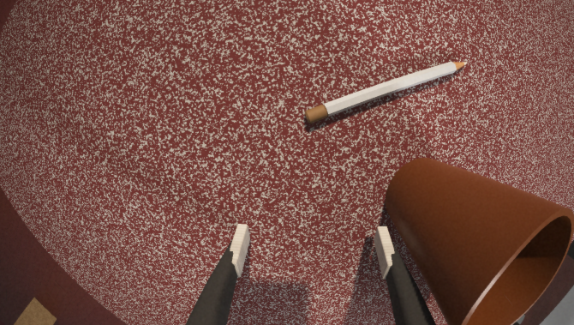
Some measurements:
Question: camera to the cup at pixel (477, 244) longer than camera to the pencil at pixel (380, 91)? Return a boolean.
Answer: false

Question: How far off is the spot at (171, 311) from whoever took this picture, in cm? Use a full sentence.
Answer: Along the camera's viewing axis, the spot at (171, 311) is 17.5 centimeters out.

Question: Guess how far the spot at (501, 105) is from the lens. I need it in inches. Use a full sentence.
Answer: Relative to the camera, the spot at (501, 105) sits at a depth of 5.3 inches.

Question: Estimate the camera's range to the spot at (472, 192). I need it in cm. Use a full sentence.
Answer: From where the picture was taken, the spot at (472, 192) is about 8.3 centimeters away.

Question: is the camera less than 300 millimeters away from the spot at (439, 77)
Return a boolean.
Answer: true

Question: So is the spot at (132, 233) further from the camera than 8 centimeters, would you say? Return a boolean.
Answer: true

